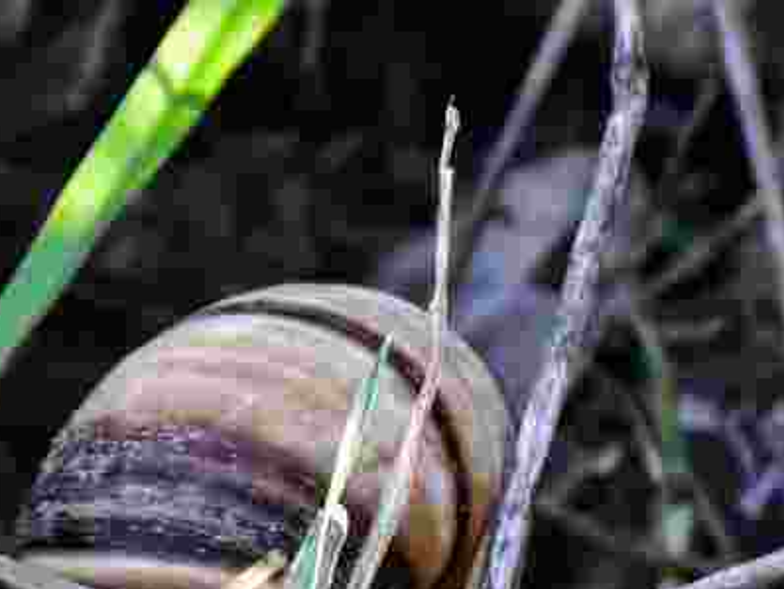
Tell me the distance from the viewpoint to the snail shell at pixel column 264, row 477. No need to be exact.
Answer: It's 241 millimeters away.
